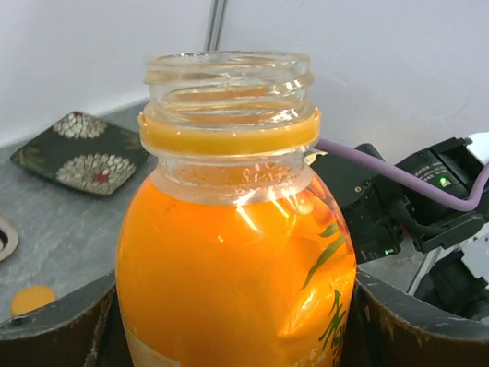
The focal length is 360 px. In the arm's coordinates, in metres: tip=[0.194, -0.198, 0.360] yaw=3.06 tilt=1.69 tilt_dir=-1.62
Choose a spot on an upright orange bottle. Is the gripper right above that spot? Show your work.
Upright orange bottle: pixel (220, 254)
Spot straight below the gripper: below the picture
Error right in the picture ~ -0.015 m
Error up in the picture ~ -0.047 m, after correcting for the viewing angle (in raw pixels, the point is above the landing spot)
Picture right, in the arm's axes = (cos(yaw), sin(yaw)) = (cos(3.06), sin(3.06)) = (-0.997, 0.082)
Picture up, in the arm's axes = (-sin(yaw), cos(yaw)) = (-0.082, -0.997)
Move = error right * picture right + error up * picture up = -0.015 * (-0.997, 0.082) + (-0.047) * (-0.082, -0.997) = (0.019, 0.046) m
New position = tip + move = (0.194, -0.198) + (0.019, 0.046) = (0.213, -0.152) m
Distance to move = sqrt(0.019**2 + 0.046**2) = 0.050 m
Lined up (within 0.02 m)? 0.050 >= 0.02, so no
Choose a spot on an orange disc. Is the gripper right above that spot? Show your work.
Orange disc: pixel (33, 299)
Spot straight below the gripper: below the picture
Error right in the picture ~ -0.160 m
Error up in the picture ~ 0.099 m
Picture right, in the arm's axes = (cos(yaw), sin(yaw)) = (cos(3.06), sin(3.06)) = (-0.997, 0.082)
Picture up, in the arm's axes = (-sin(yaw), cos(yaw)) = (-0.082, -0.997)
Move = error right * picture right + error up * picture up = -0.160 * (-0.997, 0.082) + 0.099 * (-0.082, -0.997) = (0.151, -0.112) m
New position = tip + move = (0.194, -0.198) + (0.151, -0.112) = (0.345, -0.310) m
Distance to move = sqrt(0.151**2 + (-0.112)**2) = 0.188 m
Lined up (within 0.02 m)? 0.188 >= 0.02, so no
